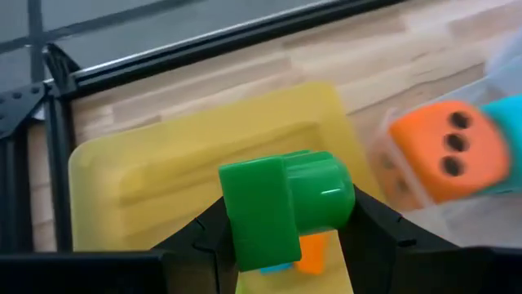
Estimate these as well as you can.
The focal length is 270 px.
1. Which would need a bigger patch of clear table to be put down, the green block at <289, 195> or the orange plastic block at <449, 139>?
the orange plastic block
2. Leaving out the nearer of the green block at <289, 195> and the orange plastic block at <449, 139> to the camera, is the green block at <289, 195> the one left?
no
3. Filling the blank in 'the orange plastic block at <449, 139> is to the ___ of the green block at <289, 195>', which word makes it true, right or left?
right
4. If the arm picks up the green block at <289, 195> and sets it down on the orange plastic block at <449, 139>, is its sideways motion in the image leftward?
no
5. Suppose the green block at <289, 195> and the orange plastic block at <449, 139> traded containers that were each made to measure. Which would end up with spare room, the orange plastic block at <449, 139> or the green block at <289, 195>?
the green block
